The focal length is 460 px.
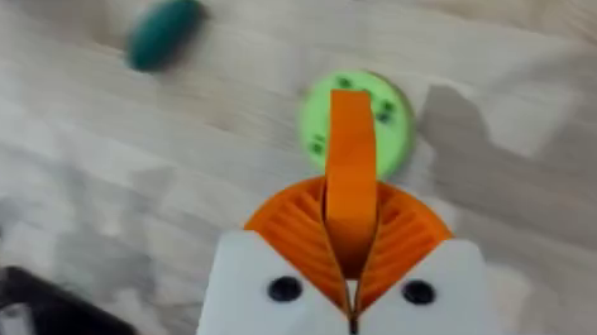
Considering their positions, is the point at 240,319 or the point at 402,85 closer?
the point at 240,319

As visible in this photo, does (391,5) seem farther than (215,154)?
No

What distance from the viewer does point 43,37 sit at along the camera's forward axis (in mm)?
527

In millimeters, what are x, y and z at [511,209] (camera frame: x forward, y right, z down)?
(339, 162, 32)

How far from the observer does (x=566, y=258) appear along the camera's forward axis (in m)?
0.33

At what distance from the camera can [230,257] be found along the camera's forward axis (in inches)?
5.60

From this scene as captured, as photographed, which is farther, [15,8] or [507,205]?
[15,8]

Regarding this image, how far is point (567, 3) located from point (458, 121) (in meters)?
0.11

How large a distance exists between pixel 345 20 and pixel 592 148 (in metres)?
0.21

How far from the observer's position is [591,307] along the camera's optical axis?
32.1cm

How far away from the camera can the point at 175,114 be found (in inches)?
18.33

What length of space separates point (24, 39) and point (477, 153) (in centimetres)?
49.6

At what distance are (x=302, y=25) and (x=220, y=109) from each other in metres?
0.11

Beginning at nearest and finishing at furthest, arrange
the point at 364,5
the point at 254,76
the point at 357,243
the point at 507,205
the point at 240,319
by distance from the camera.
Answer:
the point at 240,319
the point at 357,243
the point at 507,205
the point at 364,5
the point at 254,76

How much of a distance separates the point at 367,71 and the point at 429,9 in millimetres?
67

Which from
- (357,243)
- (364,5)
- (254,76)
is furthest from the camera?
(254,76)

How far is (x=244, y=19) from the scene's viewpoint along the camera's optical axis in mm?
418

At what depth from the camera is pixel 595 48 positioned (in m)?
0.30

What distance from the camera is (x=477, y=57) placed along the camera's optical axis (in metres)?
0.34

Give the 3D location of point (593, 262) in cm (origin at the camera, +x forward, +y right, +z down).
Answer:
(31.7, 21.4, 6.9)

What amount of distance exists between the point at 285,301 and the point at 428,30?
0.931ft

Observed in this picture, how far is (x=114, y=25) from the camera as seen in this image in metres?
0.48

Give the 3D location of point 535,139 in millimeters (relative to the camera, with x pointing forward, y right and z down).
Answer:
(326, 174, -21)
